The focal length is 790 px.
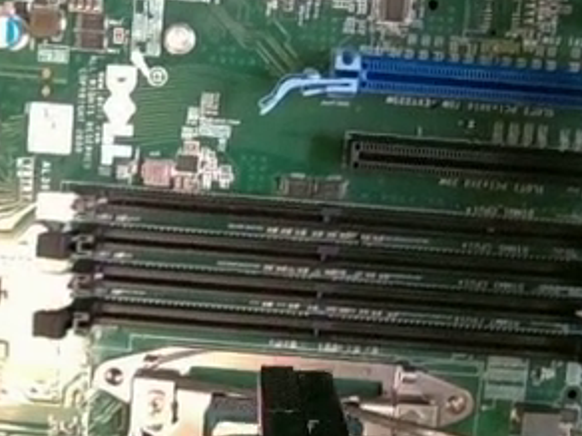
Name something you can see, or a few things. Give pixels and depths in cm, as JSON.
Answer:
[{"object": "green motherboard", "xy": [200, 98], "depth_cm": 20.3}]

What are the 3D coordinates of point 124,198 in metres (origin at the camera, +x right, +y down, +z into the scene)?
(-0.044, -0.005, 0.203)

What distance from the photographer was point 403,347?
0.219 m

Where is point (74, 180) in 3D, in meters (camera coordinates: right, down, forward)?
(-0.058, -0.010, 0.206)

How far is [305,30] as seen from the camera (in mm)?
202

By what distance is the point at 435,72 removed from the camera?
195 millimetres

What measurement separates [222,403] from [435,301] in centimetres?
6.3

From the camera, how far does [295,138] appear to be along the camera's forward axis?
207mm

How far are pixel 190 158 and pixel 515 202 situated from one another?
0.286 ft

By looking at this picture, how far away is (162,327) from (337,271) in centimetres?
5.0

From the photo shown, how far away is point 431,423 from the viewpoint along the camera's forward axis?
21.9cm

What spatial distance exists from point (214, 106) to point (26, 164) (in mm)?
52

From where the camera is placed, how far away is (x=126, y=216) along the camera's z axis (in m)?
0.205

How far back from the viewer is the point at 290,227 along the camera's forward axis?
0.685 ft

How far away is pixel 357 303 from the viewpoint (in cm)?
21.3
